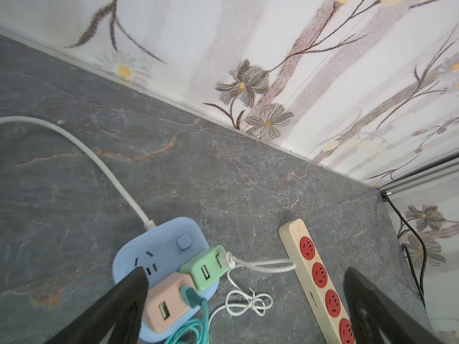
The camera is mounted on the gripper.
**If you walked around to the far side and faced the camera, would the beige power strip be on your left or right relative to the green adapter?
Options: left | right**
left

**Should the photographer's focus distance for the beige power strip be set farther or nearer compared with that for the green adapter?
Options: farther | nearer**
farther

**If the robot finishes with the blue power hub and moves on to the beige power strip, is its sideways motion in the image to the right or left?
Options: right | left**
right

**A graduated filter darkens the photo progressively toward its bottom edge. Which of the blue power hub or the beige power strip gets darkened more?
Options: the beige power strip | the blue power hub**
the beige power strip

